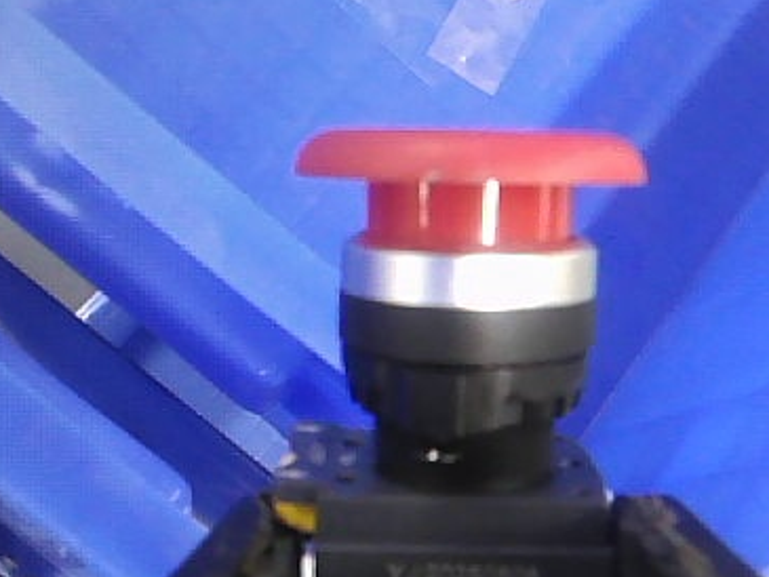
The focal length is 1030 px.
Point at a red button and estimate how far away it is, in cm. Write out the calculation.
Position in the image: (451, 190)
Edge pixels: (470, 249), (472, 132)
Size in the image = √((472 - 470)² + (249 - 132)²) = 117 px
Real size ≈ 1.2 cm
Distance = focal length × real size / size in the image = 1030 × 1.2 / 117 = 10.6 cm
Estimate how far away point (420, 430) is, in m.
0.108
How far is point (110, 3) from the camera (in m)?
0.355
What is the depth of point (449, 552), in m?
0.107
